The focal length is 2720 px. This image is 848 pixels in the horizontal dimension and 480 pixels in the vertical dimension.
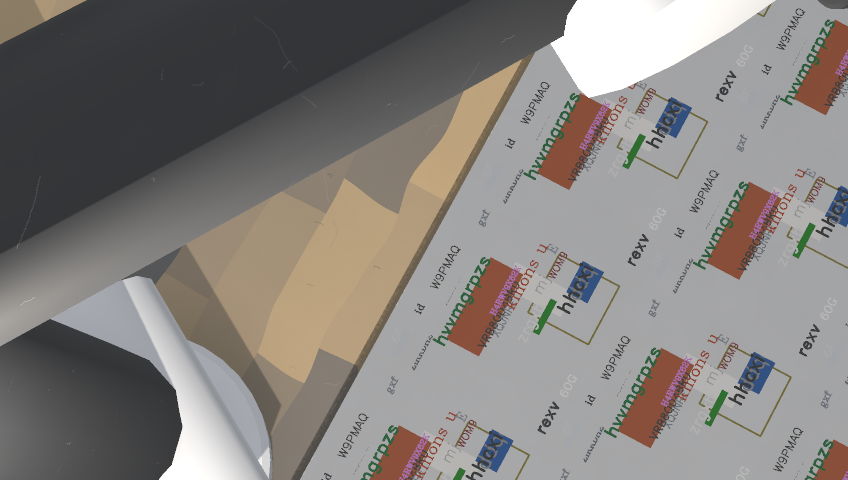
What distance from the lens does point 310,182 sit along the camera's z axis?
1474 millimetres

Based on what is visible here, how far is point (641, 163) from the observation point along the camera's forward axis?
2.431 meters

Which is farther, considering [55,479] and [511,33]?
[55,479]

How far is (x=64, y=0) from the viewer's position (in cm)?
149.3

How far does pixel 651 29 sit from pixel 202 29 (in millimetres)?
146

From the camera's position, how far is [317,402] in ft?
4.761

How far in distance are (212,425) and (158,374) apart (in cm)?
3.8

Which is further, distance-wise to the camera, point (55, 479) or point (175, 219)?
point (55, 479)

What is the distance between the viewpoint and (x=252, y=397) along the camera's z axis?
1.420m

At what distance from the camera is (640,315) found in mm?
2404

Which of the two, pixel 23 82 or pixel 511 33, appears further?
pixel 511 33

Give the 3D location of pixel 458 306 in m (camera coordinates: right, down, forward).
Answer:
(0.031, 0.059, 2.405)

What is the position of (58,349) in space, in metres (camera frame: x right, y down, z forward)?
(-0.140, 0.042, 1.038)

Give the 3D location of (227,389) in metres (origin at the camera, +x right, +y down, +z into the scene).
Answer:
(-0.102, 0.078, 1.417)

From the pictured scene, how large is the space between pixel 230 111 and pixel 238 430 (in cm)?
51.1

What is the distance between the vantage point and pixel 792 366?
2397 millimetres

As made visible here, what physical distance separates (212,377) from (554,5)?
60.5 cm

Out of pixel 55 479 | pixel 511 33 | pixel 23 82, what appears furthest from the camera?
pixel 55 479

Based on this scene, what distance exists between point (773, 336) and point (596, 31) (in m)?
1.577

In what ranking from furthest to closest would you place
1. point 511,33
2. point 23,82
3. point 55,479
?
point 55,479, point 511,33, point 23,82

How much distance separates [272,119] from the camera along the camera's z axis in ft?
2.659

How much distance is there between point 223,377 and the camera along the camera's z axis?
4.653 ft

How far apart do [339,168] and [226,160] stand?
2.191 ft
